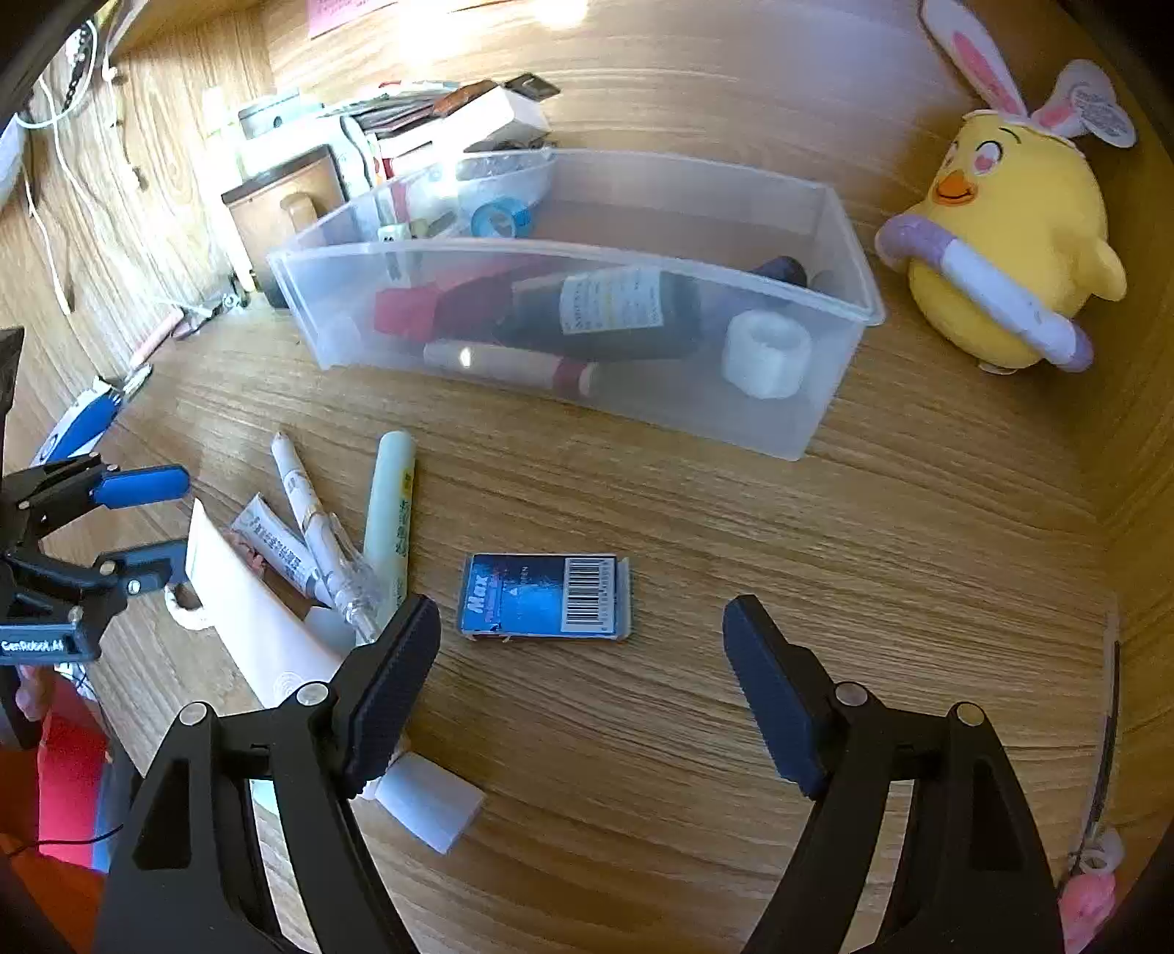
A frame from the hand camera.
What would a ruler say the blue packet near 511,594 is, lengthwise, in centimeters?
5.2
Estimate how far from the lens the bottle near 629,312 is. Use centimeters.
13.9
